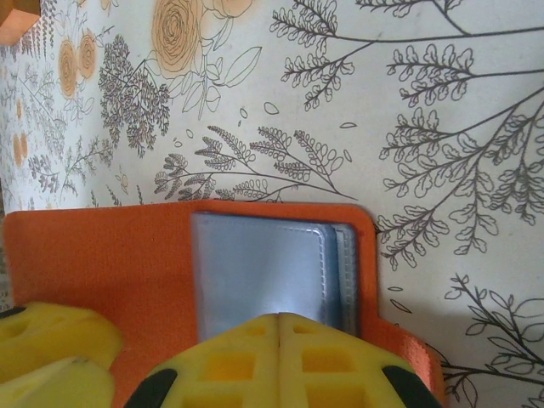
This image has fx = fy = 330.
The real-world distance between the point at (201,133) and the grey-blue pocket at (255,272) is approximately 6.3 centimetres.
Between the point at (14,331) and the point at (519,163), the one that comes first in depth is the point at (519,163).
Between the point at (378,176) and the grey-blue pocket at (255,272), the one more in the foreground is the point at (378,176).
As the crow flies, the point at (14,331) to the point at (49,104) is 23.7 centimetres.
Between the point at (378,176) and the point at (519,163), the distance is 3.0 centimetres.
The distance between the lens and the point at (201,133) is 13.5 centimetres.
